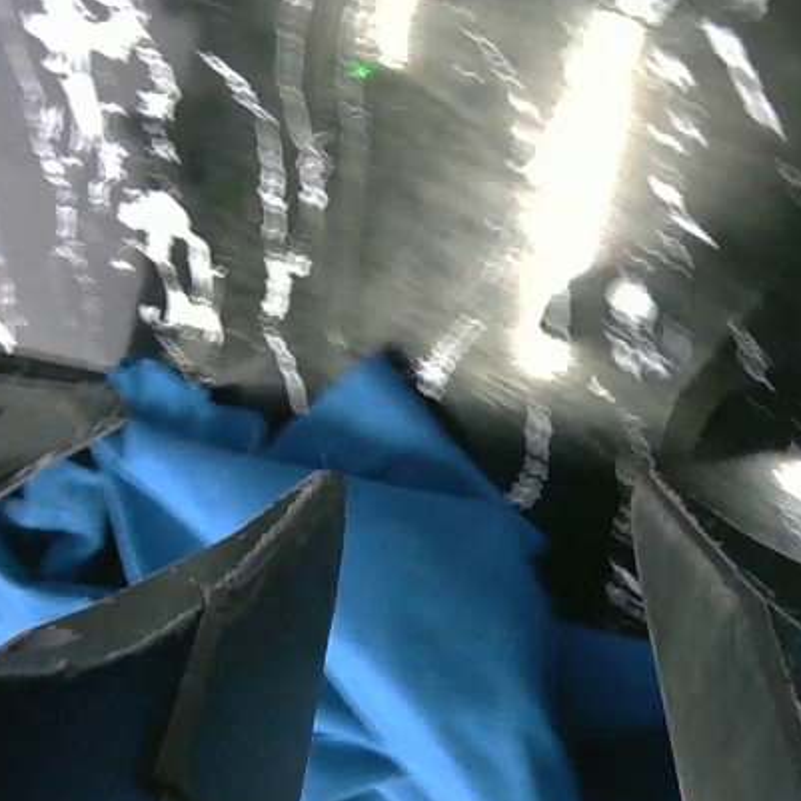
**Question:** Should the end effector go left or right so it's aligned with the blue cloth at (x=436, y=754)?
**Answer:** left

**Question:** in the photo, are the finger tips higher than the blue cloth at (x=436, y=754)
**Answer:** yes

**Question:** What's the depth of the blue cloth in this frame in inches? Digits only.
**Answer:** 6.9

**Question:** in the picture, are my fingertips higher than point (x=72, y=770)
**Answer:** yes

